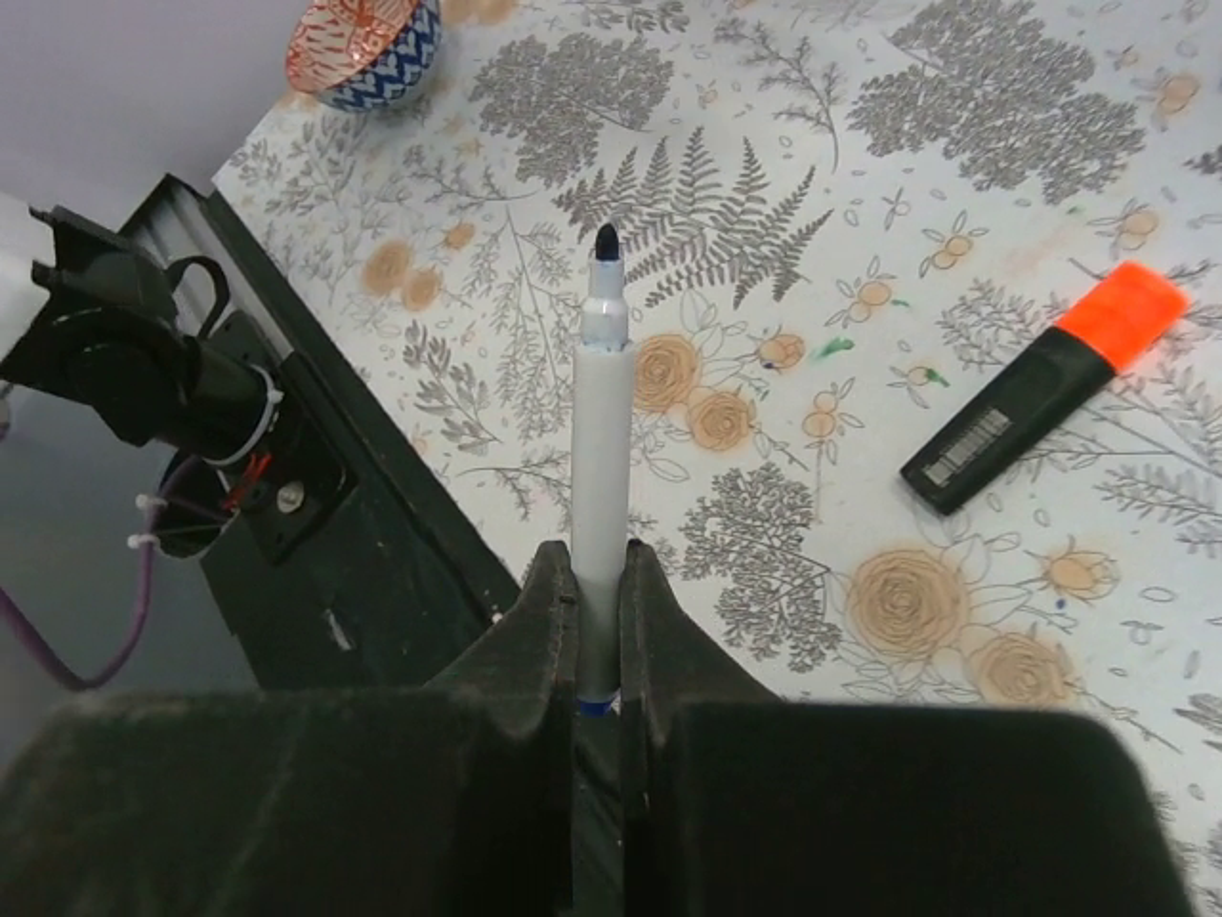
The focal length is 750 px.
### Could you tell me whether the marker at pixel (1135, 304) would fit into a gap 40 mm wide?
Yep.

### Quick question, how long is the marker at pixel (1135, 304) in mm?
Around 107 mm long.

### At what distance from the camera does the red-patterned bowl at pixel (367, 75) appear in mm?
I'd say 455 mm.

